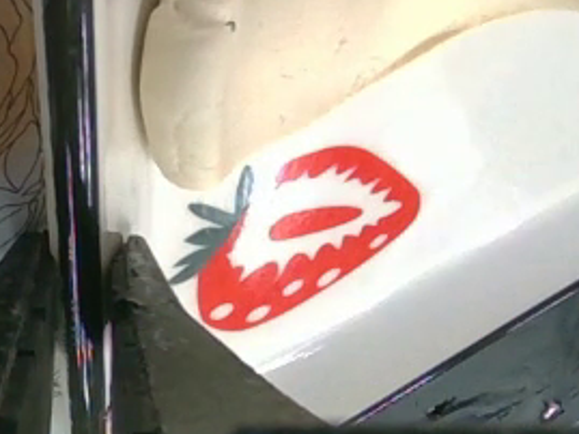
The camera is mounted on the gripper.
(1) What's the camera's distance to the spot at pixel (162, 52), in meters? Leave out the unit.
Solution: 0.132
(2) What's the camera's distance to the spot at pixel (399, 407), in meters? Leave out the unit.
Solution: 0.265
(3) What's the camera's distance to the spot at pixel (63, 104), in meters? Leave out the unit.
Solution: 0.117
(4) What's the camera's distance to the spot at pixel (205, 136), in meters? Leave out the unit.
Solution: 0.146
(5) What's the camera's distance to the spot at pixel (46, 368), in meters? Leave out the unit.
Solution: 0.088
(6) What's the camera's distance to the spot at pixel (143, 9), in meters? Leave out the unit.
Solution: 0.126
